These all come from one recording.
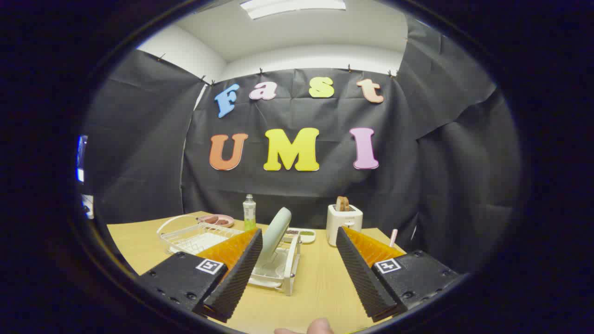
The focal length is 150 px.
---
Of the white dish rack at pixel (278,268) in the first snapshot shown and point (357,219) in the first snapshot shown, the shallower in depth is the white dish rack at pixel (278,268) in the first snapshot shown.
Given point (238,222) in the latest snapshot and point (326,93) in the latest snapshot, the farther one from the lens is point (326,93) in the latest snapshot.
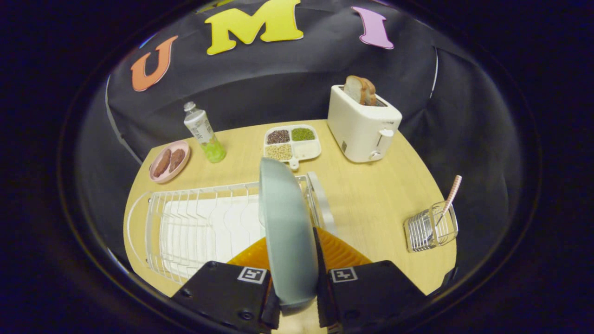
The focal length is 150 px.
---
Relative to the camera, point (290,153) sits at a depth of 0.42 m.
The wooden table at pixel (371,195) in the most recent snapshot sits 0.34 m from the camera.
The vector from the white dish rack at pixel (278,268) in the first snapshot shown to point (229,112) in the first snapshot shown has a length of 1.21 m.
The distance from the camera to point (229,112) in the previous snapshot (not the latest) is 1.02 m.
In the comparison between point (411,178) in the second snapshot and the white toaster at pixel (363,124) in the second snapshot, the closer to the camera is the white toaster at pixel (363,124) in the second snapshot.
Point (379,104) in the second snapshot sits 0.33 m from the camera.
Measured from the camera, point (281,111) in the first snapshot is 0.98 m away.
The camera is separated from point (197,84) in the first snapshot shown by 0.94 m.
